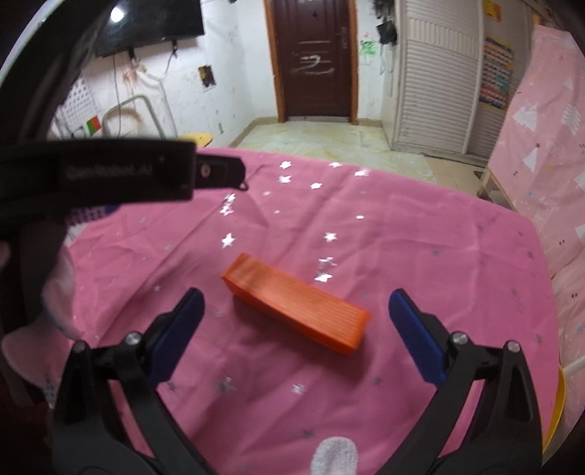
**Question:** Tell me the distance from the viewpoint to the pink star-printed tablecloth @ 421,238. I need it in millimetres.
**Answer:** 175

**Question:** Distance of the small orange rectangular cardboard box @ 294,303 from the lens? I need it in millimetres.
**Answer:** 121

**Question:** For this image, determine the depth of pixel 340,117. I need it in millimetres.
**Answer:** 2299

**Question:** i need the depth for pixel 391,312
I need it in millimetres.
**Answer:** 108

